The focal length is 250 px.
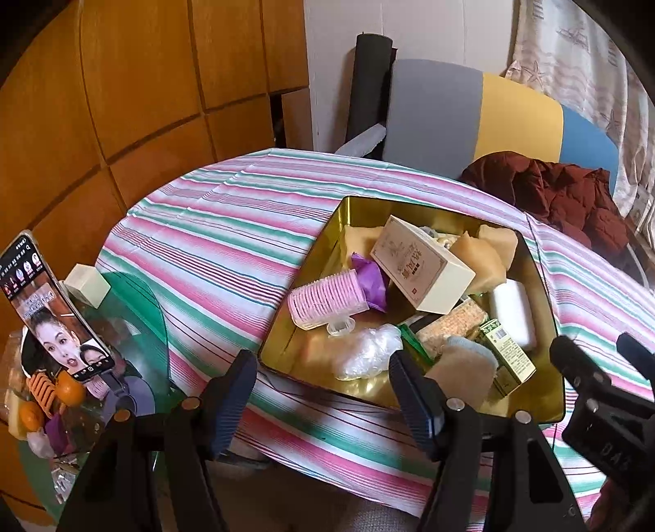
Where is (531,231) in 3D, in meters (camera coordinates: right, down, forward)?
(0.416, -0.107, 0.363)

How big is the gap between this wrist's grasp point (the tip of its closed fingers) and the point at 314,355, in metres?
0.115

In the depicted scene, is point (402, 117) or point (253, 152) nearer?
point (402, 117)

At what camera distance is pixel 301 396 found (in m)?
0.208

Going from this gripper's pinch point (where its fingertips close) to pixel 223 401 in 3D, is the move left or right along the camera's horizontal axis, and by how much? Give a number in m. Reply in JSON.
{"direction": "left", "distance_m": 0.033}

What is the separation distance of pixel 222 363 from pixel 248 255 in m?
0.167

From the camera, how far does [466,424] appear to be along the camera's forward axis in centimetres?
5.9

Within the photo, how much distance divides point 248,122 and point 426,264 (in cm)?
99.4

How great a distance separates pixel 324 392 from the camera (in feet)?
0.550

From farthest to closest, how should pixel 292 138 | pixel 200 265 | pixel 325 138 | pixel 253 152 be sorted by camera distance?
pixel 325 138 → pixel 292 138 → pixel 253 152 → pixel 200 265

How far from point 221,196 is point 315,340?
40.3cm

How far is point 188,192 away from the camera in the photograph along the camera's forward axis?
0.527 meters

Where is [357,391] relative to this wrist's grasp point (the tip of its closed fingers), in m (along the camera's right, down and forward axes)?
(0.033, 0.061, 0.082)

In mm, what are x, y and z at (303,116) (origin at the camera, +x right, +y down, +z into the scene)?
(-98, -927, 1153)

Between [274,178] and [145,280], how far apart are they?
0.352 meters

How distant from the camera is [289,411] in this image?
20.2cm

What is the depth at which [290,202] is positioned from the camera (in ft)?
1.461

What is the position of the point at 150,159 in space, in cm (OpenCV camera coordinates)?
(-49.9, -36.7, 53.5)

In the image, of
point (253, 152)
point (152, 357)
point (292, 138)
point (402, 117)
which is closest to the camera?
point (152, 357)

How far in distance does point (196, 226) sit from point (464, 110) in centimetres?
101.1

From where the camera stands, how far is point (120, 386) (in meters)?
0.205

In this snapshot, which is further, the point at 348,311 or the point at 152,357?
the point at 152,357

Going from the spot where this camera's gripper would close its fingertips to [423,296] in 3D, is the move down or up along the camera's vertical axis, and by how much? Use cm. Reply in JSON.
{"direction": "up", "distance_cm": 2.6}

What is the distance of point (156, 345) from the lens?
26.0 centimetres

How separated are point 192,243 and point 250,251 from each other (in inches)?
4.70

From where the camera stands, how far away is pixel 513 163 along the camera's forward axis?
17.23 inches
